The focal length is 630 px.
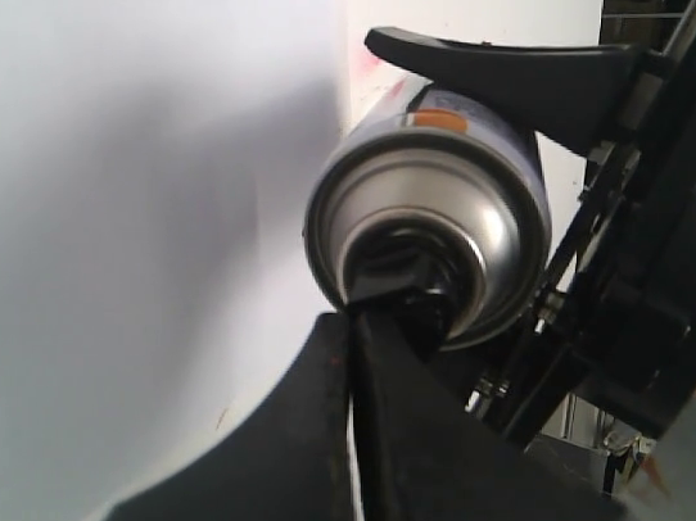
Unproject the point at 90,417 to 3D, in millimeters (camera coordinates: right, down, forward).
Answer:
(-74, 45, 187)

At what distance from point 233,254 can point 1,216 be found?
0.275 feet

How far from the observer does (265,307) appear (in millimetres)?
245

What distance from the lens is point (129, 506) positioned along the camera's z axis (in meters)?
0.06

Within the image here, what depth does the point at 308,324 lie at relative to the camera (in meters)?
0.27

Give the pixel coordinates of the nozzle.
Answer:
(412,266)

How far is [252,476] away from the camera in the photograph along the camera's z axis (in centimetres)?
6.5

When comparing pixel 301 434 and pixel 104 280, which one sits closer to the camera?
pixel 301 434

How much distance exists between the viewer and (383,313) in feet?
0.38

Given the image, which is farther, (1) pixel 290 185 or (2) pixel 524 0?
(2) pixel 524 0

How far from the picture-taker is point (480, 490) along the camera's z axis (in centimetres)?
6.2

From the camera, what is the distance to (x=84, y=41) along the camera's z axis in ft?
0.51

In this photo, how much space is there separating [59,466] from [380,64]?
0.19 m

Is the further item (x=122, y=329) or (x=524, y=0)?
(x=524, y=0)

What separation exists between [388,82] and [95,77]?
14.7cm

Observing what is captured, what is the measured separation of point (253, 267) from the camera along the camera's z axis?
0.23m

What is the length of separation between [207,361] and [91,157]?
0.09 m

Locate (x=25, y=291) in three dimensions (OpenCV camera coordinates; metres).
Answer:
(-0.080, 0.008, 0.159)
